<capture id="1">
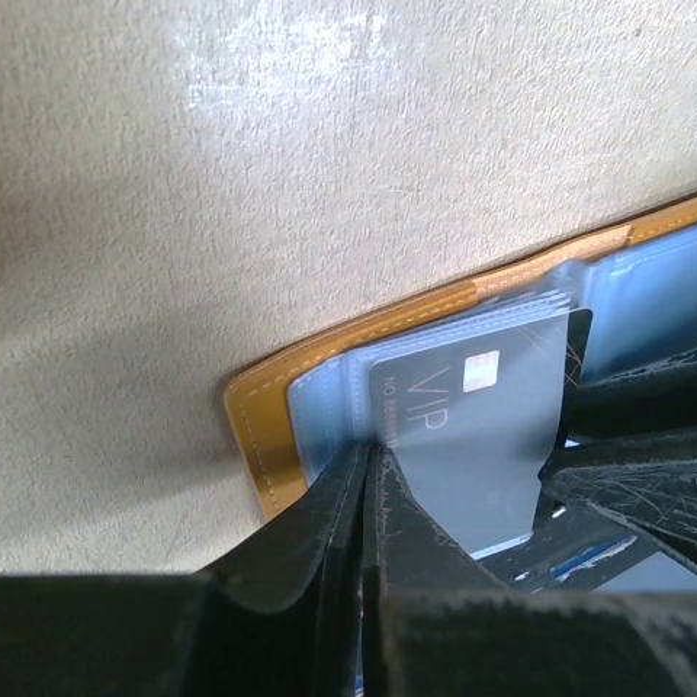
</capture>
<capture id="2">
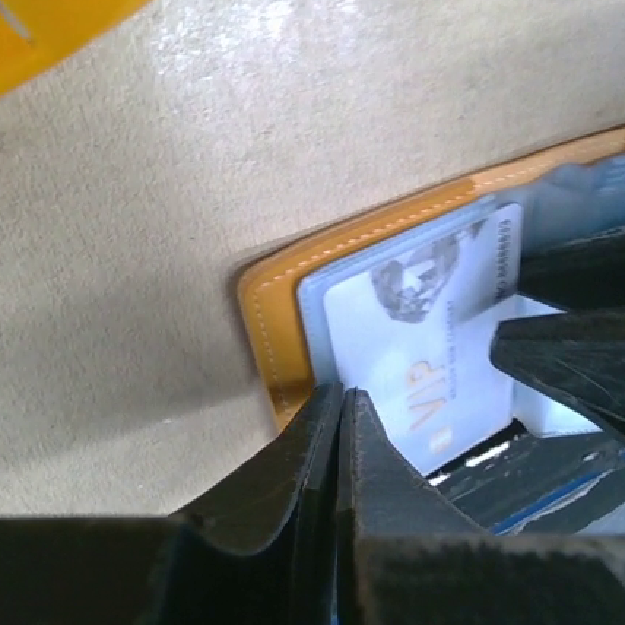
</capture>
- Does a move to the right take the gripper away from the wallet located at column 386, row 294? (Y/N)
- N
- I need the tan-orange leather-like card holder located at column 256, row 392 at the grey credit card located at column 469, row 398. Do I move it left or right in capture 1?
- right
